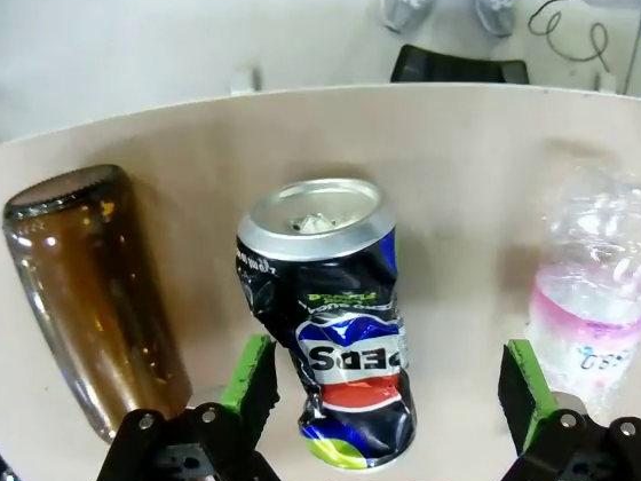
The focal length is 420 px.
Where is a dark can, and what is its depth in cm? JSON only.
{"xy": [332, 309], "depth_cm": 13.0}
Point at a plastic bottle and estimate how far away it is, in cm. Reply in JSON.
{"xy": [595, 297], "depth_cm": 13.4}
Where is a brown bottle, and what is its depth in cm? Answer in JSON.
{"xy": [92, 297], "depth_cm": 12.2}
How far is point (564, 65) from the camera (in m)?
0.912
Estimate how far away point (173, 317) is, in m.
0.177
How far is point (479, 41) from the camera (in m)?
0.884
